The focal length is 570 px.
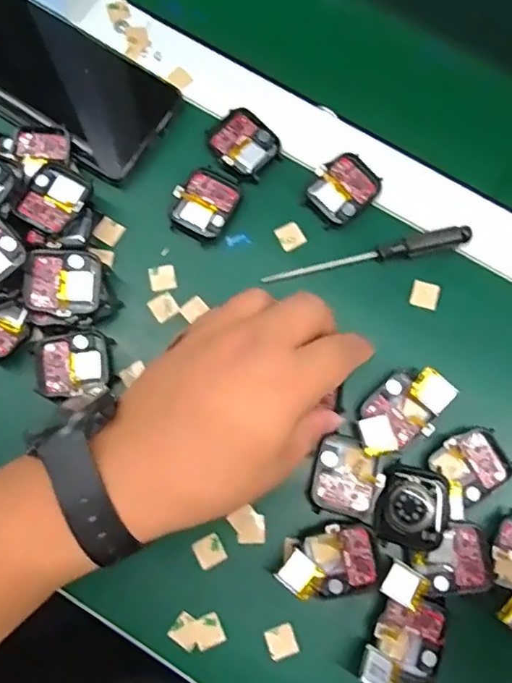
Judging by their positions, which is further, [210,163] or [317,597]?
[210,163]

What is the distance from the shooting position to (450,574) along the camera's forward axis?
1.053 feet

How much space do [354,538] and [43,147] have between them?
0.987 feet

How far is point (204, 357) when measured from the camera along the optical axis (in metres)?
0.27

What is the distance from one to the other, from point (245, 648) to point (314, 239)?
0.801 ft

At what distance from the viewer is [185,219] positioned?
36.1cm

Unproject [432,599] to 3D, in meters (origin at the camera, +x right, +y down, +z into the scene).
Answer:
(0.097, 0.142, 0.319)

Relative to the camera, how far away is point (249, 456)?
26.0 cm

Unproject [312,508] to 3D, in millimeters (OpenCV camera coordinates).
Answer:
(33, 96, 330)

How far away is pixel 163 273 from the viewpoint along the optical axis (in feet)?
1.18

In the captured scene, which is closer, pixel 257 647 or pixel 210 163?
pixel 257 647

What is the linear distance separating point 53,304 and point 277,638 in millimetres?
228

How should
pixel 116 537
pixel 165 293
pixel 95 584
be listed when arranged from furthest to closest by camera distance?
pixel 165 293 → pixel 95 584 → pixel 116 537

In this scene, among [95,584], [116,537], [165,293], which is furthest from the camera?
[165,293]

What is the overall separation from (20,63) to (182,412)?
0.35 metres

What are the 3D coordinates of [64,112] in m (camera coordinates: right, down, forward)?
(-0.173, -0.207, 0.506)

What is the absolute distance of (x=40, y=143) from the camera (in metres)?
0.35

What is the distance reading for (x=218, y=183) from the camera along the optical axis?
1.194 feet

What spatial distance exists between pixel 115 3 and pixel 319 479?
34.7cm

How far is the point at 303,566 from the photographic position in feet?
1.03

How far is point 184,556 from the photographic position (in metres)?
0.33

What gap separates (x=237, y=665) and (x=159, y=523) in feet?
0.41

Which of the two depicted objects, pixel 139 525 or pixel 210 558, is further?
pixel 210 558
